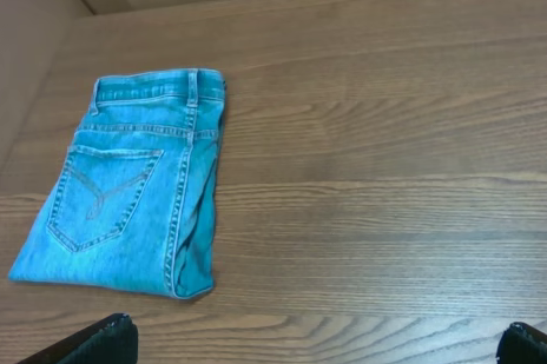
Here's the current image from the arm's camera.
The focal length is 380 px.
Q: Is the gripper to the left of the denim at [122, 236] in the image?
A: no
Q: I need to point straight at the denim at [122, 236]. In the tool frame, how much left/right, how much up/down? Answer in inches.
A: 9.1 inches to the left / 6.2 inches down
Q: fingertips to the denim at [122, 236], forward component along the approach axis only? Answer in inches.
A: 12.1 inches
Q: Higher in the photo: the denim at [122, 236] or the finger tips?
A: the denim at [122, 236]
